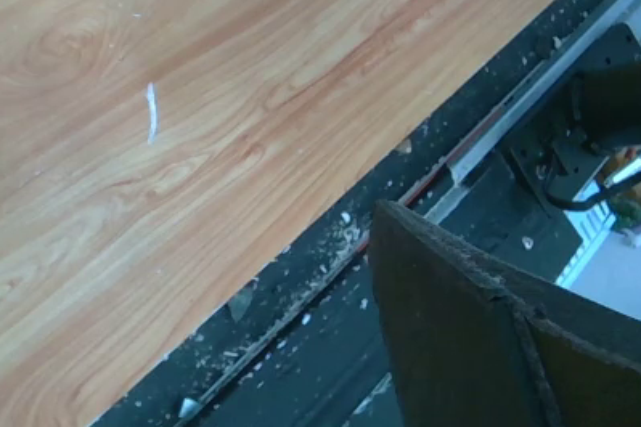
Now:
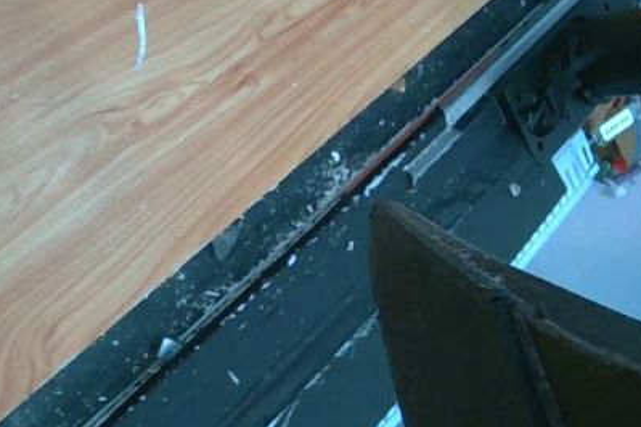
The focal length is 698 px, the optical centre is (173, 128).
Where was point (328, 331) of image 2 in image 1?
[346, 389]
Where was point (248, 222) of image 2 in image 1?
[262, 283]
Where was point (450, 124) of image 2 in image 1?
[457, 181]
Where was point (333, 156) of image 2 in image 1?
[343, 217]
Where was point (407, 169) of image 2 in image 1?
hidden
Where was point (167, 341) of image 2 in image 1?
[188, 401]
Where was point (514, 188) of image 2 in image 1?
[527, 241]
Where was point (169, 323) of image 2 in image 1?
[189, 384]
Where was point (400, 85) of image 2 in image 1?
[406, 146]
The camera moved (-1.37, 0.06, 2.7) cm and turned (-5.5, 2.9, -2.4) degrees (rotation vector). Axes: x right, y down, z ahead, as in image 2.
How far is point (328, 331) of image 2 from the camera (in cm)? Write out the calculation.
Same point in image 1: (346, 389)
Lens distortion: small
With the camera's turn undone = (346, 389) rotated by (5.5, -2.9, 2.4) degrees = (295, 319)
Disparity in x = 295 − 328 = -33 px
Pixels from centre = 295 − 173 = 122 px
Depth = (focal length × move right − pixels from centre × move ahead) / disparity = (698 × (-1.37) − 122 × 2.7) / (-33) = (-956.26 − 329.4) / (-33) = -1285.66 / (-33) = 39.0 cm
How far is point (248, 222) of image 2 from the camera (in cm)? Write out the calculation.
Same point in image 1: (262, 283)
Lens distortion: small
With the camera's turn undone = (262, 283) rotated by (5.5, -2.9, 2.4) degrees = (220, 216)
Disparity in x = 220 − 248 = -28 px
Pixels from centre = 220 − 173 = 47 px
Depth = (focal length × move right − pixels from centre × move ahead) / disparity = (698 × (-1.37) − 47 × 2.7) / (-28) = (-956.26 − 126.9) / (-28) = -1083.16 / (-28) = 38.7 cm
